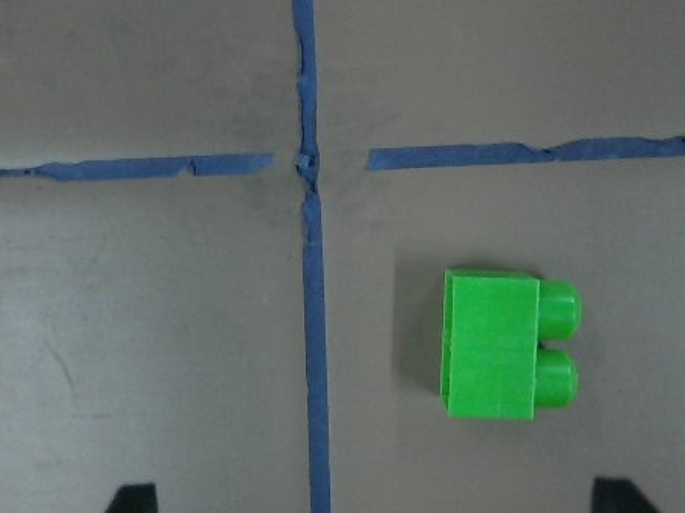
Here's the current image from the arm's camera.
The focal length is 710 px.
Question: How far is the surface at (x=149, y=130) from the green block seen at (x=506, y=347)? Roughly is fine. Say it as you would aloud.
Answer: one hundred ninety-eight millimetres

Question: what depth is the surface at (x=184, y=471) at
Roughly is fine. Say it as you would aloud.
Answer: three hundred fifty-nine millimetres

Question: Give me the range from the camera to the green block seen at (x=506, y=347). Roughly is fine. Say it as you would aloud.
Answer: three hundred fourteen millimetres

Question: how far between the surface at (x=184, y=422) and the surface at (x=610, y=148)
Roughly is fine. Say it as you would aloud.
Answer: two hundred forty-six millimetres

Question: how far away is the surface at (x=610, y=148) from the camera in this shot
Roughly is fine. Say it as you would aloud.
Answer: three hundred thirty-four millimetres

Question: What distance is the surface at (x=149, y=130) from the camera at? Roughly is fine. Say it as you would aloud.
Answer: three hundred forty-two millimetres

